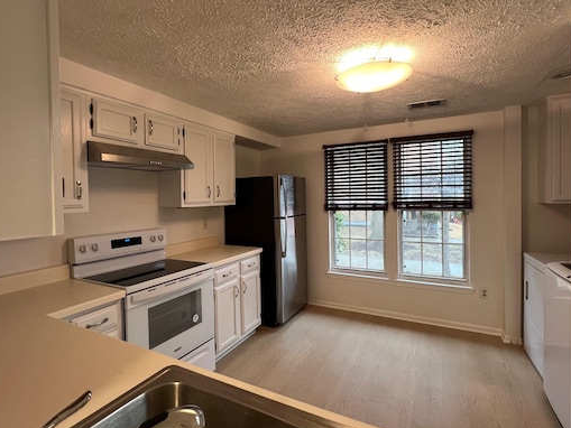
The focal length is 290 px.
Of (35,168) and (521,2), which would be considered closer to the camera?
(35,168)

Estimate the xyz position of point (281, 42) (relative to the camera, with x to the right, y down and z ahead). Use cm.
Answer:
(-2, -95, 157)

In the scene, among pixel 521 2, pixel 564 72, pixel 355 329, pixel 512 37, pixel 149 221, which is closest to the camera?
pixel 521 2

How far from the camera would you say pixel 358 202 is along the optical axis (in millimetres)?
3640

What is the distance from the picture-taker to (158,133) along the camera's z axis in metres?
2.38

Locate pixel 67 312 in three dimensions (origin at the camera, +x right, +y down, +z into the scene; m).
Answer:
(-1.10, 0.50, 1.50)

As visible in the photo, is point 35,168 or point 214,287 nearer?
point 35,168

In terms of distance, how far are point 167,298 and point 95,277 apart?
1.77 feet

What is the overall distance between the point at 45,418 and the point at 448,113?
3.59 metres

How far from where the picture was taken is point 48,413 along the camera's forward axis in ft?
2.36

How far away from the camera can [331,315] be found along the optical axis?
3624 millimetres

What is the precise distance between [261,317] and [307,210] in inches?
58.9

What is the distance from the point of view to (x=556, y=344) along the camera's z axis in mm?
1862

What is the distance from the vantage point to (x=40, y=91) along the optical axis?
33.5 inches

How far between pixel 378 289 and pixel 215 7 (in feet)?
10.8

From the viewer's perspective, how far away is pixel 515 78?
211 cm

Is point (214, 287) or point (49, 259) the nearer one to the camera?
point (49, 259)

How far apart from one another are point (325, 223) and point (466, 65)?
2360 mm

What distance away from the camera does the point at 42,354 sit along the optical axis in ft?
3.32

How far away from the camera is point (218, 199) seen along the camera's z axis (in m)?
3.04

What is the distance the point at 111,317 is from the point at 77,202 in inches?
30.5

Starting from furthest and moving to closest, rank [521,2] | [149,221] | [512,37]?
[149,221]
[512,37]
[521,2]

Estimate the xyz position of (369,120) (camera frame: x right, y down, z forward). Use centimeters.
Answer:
(96, -107, 325)
